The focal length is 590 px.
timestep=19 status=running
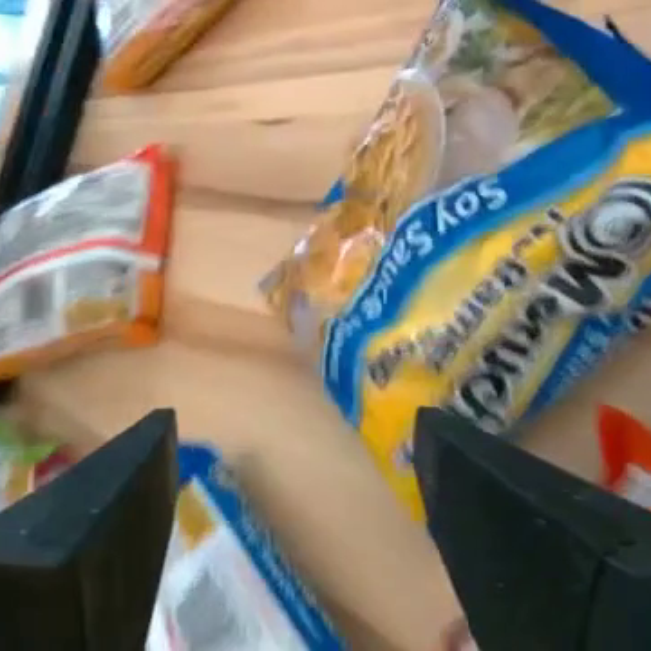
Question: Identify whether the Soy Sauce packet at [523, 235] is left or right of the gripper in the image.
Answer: right

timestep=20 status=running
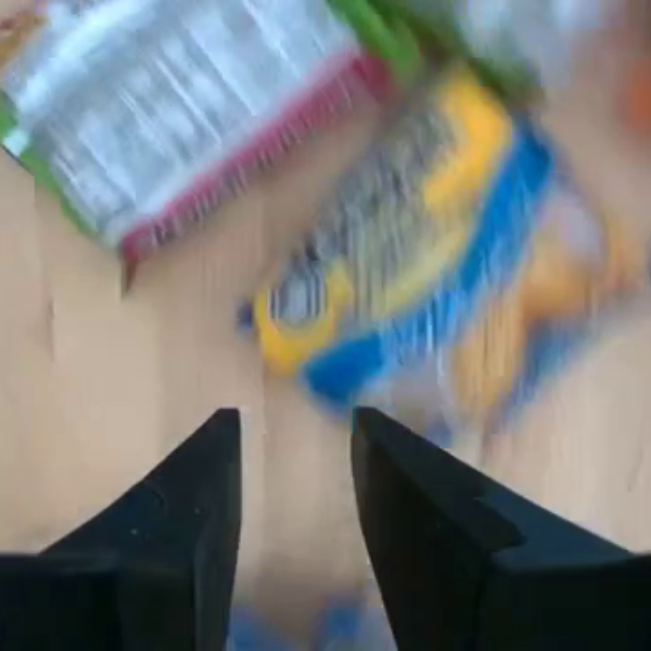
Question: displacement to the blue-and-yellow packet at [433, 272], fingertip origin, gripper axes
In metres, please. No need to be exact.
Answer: 0.05 meters right; 0.01 meters up; 0.09 meters forward

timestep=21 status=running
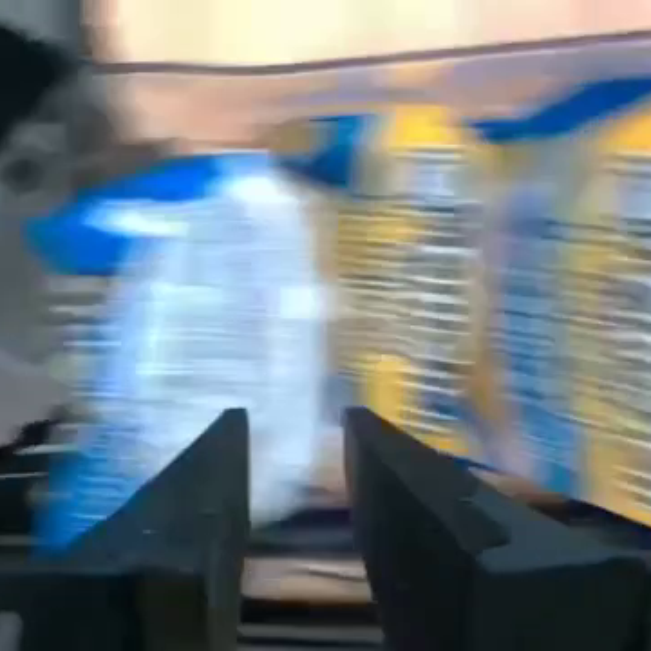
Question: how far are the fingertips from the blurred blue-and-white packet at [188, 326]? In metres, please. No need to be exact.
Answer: 0.06 meters

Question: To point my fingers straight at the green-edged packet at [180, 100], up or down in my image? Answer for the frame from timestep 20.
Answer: up

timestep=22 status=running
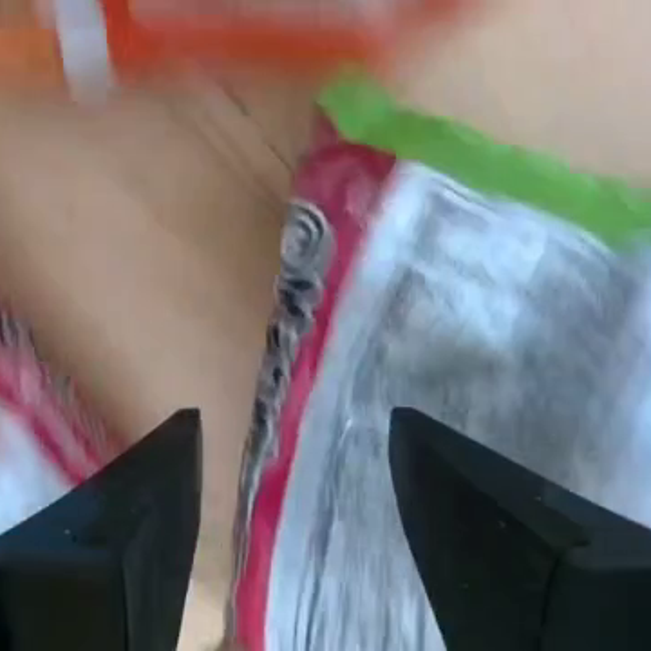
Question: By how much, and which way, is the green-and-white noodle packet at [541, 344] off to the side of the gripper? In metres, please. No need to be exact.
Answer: 0.04 meters right

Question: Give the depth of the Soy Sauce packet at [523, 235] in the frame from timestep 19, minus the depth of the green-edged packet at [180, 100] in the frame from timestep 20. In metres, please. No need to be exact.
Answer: -0.04 meters

